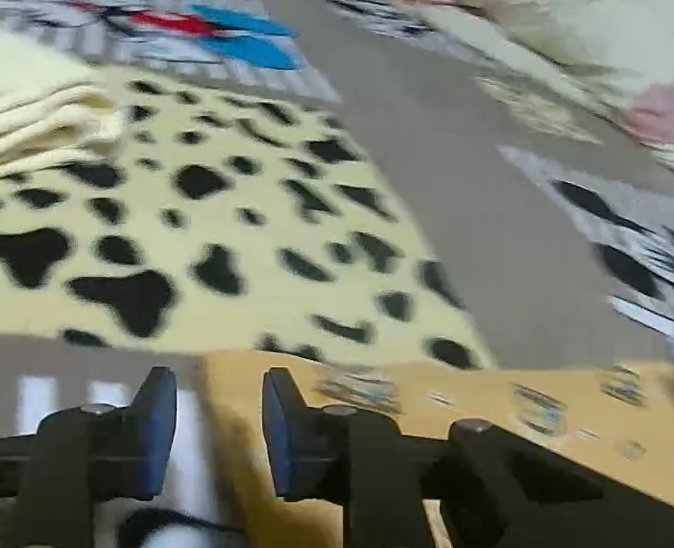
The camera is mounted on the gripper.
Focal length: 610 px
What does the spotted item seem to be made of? It seems to be made of soft fabric.
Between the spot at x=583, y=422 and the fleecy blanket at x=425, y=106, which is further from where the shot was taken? the fleecy blanket
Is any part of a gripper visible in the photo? Yes, along the bottom edge.
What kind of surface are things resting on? A grey patterned bedspread or sheet
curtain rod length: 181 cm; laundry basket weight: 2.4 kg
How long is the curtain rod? 181 cm
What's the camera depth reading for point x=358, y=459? approximately 3.7 inches
